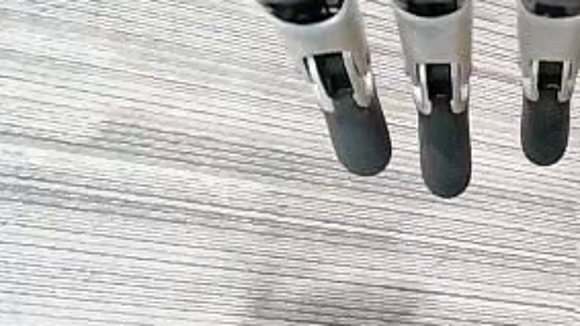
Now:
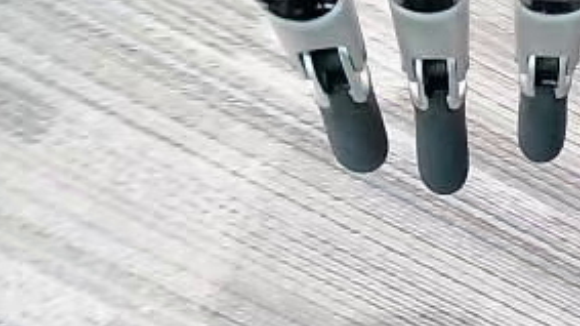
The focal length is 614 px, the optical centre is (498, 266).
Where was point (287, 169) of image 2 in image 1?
[19, 218]
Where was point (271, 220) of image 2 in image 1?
[23, 264]
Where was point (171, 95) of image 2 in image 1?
out of view
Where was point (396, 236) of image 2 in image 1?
[136, 243]
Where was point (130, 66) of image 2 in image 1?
out of view
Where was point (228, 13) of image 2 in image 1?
out of view
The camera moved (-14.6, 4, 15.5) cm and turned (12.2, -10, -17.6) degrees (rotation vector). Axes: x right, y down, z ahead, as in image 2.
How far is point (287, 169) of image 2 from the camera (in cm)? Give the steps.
Same point in image 1: (19, 218)
Lens distortion: small
Without the rotation = (19, 218) rotated by (-12.2, 10, 17.6) degrees = (189, 235)
Shift in x = 189 - 287 = -98 px
Pixels from centre = 189 - 498 = -309 px
Depth = (focal length × move right - pixels from centre × move ahead) / shift = (614 × (-14.6) - (-309) × 15.5) / (-98) = (-8964.4 - (-4789.5)) / (-98) = -4174.9 / (-98) = 42.6 cm
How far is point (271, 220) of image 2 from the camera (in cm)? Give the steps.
Same point in image 1: (23, 264)
Lens distortion: small
Without the rotation = (23, 264) rotated by (-12.2, 10, 17.6) degrees = (176, 273)
Shift in x = 176 - 271 = -95 px
Pixels from centre = 176 - 498 = -322 px
Depth = (focal length × move right - pixels from centre × move ahead) / shift = (614 × (-14.6) - (-322) × 15.5) / (-95) = (-8964.4 - (-4991)) / (-95) = -3973.4 / (-95) = 41.8 cm
